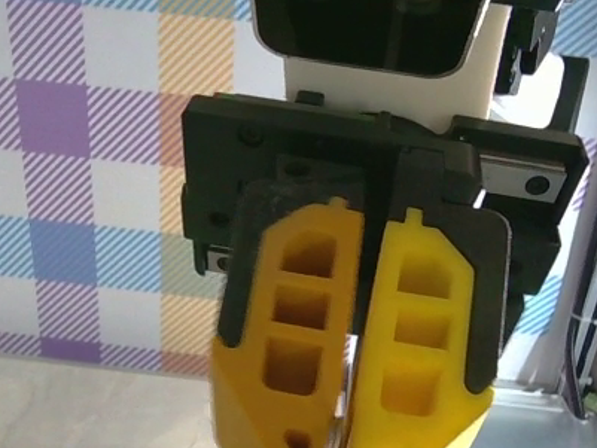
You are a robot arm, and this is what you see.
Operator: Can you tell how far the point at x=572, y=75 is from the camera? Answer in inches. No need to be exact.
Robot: Approx. 18 inches
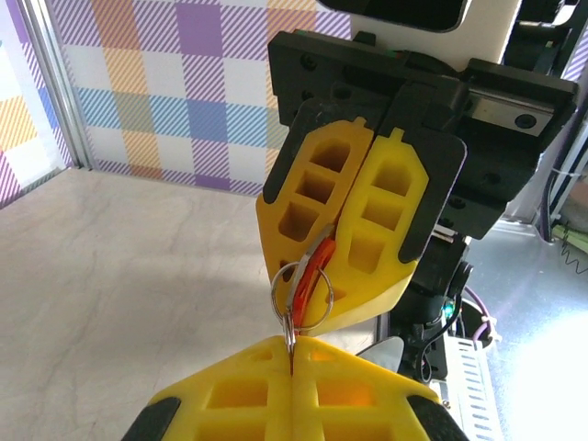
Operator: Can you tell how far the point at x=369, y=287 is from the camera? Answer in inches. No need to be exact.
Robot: Approx. 4 inches
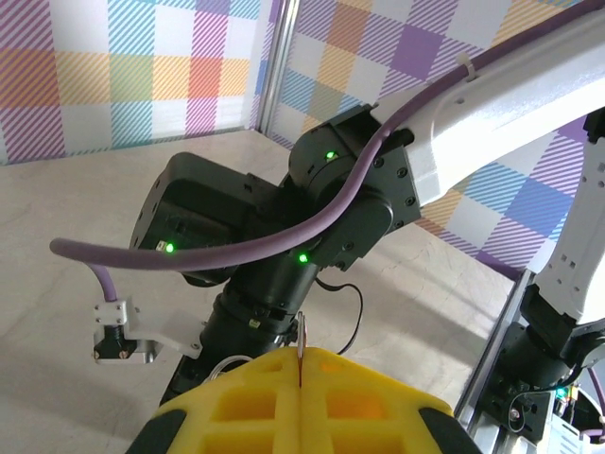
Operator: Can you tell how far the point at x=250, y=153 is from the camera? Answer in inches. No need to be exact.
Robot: Approx. 34 inches
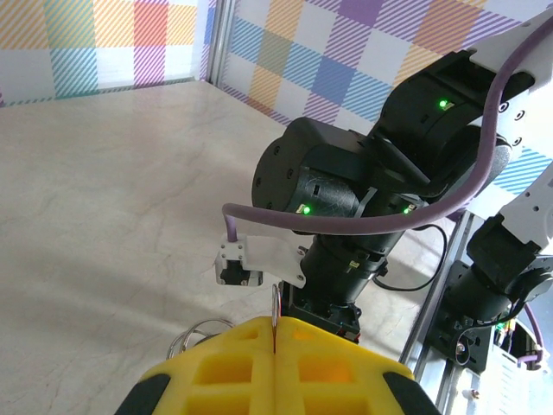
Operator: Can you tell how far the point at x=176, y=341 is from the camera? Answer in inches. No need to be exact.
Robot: Approx. 13 inches
